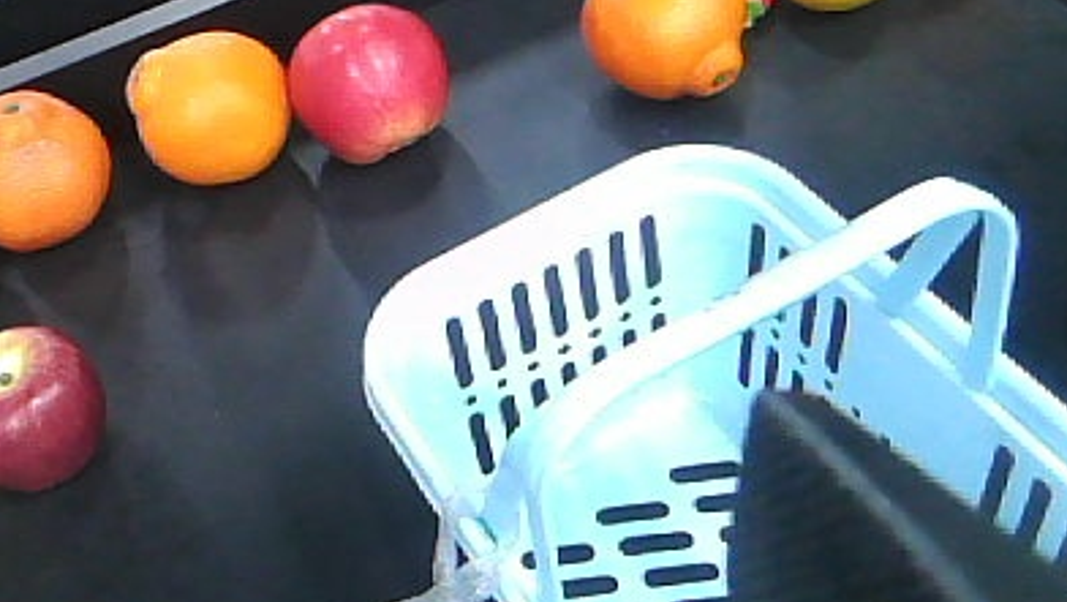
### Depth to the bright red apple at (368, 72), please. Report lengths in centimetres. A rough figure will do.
about 76 centimetres

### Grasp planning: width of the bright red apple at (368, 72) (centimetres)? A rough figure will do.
about 9 centimetres

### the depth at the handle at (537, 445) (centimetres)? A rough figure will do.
about 39 centimetres

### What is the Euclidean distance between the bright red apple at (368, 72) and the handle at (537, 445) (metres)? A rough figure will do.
about 0.39 metres

